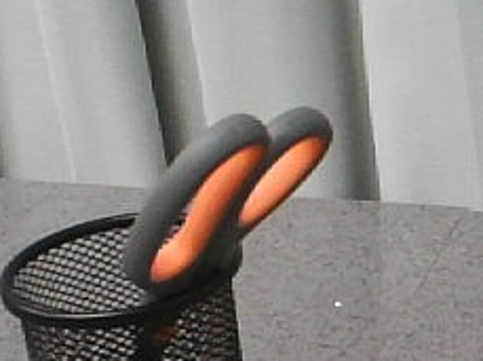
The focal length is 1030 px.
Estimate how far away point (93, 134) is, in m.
0.737
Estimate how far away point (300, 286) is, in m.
0.561
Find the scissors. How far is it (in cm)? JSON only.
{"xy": [239, 172], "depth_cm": 31.4}
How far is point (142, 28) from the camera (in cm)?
72.3
